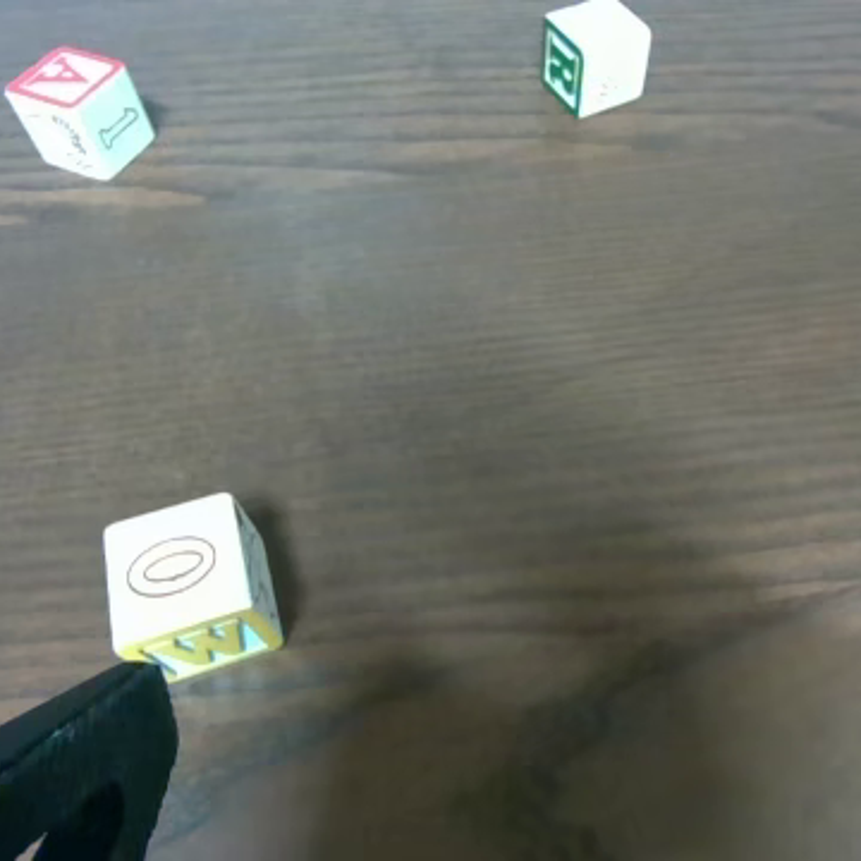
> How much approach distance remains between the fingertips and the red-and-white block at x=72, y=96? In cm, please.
about 21.4 centimeters
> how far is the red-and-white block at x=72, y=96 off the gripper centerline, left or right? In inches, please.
left by 6.0 inches
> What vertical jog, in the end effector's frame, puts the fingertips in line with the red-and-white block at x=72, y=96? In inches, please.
up by 2.3 inches
